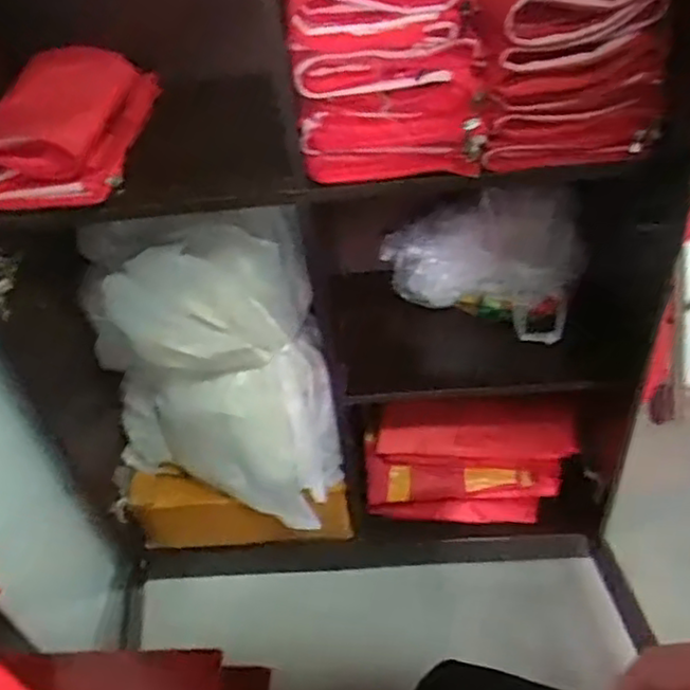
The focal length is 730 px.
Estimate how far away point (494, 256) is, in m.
1.026
